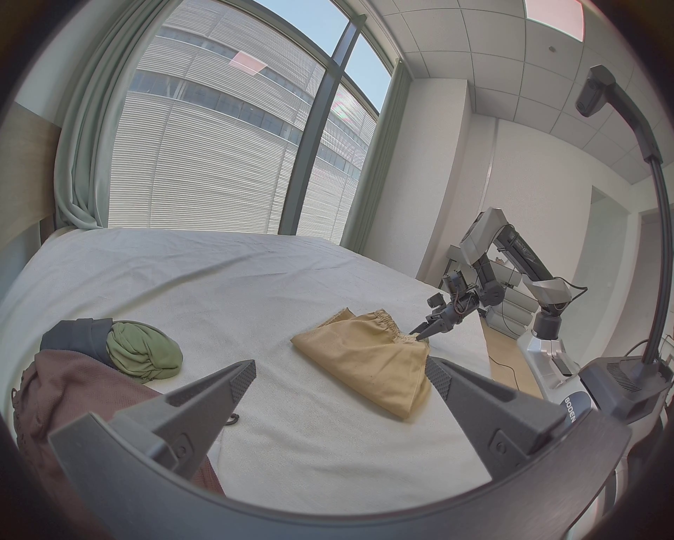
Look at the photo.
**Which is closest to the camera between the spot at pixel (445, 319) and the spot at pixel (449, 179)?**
spot at pixel (445, 319)

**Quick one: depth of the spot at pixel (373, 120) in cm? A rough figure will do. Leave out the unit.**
183

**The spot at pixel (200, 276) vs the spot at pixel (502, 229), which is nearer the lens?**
spot at pixel (502, 229)

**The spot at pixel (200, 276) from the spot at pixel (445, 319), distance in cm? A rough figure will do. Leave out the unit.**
67

